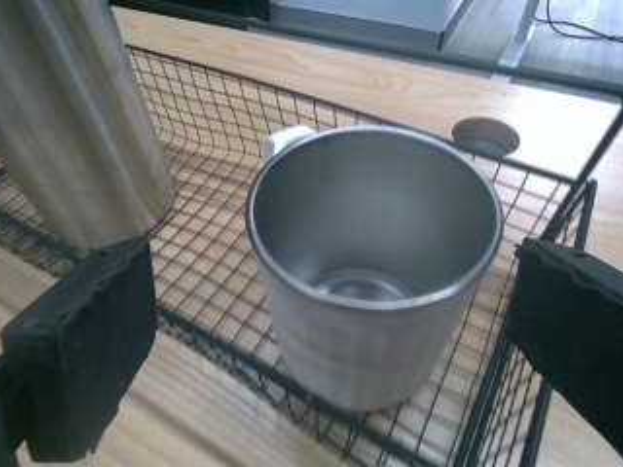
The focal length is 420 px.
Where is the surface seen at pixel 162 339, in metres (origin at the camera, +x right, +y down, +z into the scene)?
(-0.082, 0.058, 0.228)

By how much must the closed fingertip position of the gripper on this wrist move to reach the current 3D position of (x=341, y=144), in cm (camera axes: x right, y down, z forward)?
(0.8, -4.4, 6.6)

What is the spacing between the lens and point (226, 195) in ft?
0.977

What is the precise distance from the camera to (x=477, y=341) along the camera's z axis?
22.4cm

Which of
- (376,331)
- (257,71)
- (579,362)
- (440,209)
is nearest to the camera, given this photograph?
(579,362)

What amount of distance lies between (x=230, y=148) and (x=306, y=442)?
0.728ft

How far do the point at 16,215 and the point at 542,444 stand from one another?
13.59 inches

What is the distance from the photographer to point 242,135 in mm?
343

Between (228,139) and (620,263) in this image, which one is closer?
(620,263)

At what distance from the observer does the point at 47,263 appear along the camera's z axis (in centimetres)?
26.3

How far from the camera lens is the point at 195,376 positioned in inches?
8.48

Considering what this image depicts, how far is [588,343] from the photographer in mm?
76

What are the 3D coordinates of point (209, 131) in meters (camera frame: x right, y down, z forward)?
(-0.085, -0.085, 0.349)

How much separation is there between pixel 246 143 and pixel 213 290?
140 mm

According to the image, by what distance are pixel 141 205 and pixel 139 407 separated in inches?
4.75

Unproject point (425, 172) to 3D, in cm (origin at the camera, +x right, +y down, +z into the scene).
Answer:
(4.7, -2.6, 17.7)

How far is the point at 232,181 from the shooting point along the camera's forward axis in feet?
1.007

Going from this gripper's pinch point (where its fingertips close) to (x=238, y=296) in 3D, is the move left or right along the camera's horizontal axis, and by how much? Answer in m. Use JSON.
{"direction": "left", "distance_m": 0.047}

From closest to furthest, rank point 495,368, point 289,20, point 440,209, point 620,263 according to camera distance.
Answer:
point 440,209, point 495,368, point 620,263, point 289,20

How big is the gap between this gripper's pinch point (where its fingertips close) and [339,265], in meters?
0.121

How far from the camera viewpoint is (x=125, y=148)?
0.777ft

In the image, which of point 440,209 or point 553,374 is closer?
point 553,374

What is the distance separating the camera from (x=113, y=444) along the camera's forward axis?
0.194 metres

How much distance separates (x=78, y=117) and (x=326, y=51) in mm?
286

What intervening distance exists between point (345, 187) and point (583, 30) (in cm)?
212.1

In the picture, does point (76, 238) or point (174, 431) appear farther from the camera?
point (76, 238)

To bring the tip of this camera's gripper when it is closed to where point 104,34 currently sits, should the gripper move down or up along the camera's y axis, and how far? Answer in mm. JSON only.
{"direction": "up", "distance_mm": 103}
